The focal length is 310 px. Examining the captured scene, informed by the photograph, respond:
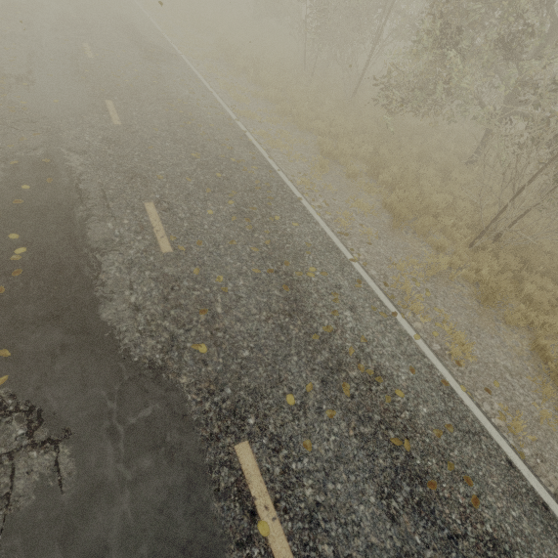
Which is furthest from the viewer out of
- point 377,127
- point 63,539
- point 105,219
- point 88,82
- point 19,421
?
point 377,127

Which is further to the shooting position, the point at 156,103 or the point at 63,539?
the point at 156,103

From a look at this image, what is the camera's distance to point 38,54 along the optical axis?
10452 millimetres

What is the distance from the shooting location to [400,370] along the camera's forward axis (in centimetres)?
500

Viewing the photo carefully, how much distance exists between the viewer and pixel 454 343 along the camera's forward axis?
582 centimetres

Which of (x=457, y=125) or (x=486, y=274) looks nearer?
(x=486, y=274)

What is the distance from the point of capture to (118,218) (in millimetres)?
6010

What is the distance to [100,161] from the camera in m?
7.13

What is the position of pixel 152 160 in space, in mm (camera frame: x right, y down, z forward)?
(-2970, -2782, 7594)

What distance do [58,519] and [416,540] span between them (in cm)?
378

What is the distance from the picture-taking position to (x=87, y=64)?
10.7 metres

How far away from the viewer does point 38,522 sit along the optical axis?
117 inches

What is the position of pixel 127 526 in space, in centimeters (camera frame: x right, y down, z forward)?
(-149, 245, 303)

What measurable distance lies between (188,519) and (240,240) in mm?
4519

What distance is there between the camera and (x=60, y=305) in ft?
15.0

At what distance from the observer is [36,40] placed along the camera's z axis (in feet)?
36.8

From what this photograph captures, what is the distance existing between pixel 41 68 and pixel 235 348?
11.0 m

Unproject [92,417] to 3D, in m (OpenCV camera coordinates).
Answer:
(-2.17, 1.62, 3.64)

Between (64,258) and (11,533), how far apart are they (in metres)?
3.64

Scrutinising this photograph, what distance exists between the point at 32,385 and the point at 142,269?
219 cm

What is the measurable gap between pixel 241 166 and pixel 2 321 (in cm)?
609

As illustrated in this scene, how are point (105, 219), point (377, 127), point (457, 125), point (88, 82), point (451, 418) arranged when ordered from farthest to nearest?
1. point (457, 125)
2. point (377, 127)
3. point (88, 82)
4. point (105, 219)
5. point (451, 418)
